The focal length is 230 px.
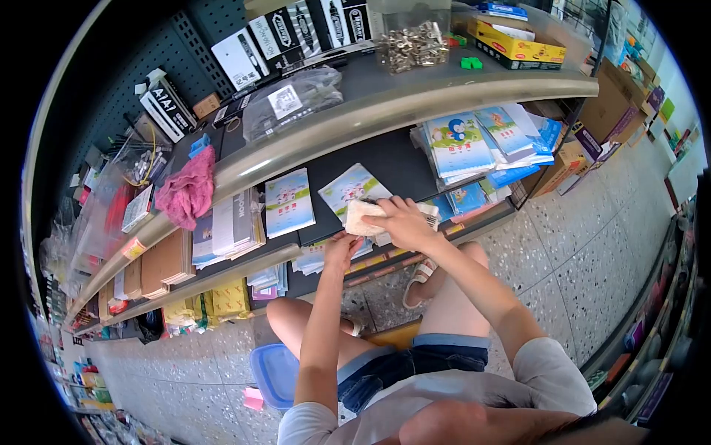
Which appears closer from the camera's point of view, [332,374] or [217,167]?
[217,167]

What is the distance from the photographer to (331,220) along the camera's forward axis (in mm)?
587

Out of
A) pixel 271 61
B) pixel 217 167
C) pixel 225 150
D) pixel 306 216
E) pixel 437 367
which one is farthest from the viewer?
pixel 306 216

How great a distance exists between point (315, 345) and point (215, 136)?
428 mm

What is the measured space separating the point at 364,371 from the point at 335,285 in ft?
0.799

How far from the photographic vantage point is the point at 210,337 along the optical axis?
3.344ft

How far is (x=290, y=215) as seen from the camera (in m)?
0.599

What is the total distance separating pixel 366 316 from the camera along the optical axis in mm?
1029

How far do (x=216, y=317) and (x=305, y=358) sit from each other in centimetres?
83.8

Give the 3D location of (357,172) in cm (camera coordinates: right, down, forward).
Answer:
(-2.5, -14.7, 61.5)

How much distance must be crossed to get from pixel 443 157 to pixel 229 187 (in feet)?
1.636

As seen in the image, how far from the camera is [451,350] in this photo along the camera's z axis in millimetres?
479

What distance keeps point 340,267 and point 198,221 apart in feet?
1.752

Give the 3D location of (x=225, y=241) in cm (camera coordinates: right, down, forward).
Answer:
(-37.9, 4.1, 52.6)

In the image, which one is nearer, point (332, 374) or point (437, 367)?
point (332, 374)

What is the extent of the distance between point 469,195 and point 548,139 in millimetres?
456

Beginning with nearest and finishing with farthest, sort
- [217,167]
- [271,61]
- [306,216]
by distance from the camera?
1. [217,167]
2. [271,61]
3. [306,216]

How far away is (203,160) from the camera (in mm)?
245

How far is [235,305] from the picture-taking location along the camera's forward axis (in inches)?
35.75

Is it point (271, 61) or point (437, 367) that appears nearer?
point (271, 61)

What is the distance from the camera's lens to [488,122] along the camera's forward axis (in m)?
0.563

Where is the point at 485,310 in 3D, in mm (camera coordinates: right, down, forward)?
(211, 149, 343)

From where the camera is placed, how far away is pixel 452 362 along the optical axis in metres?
0.454
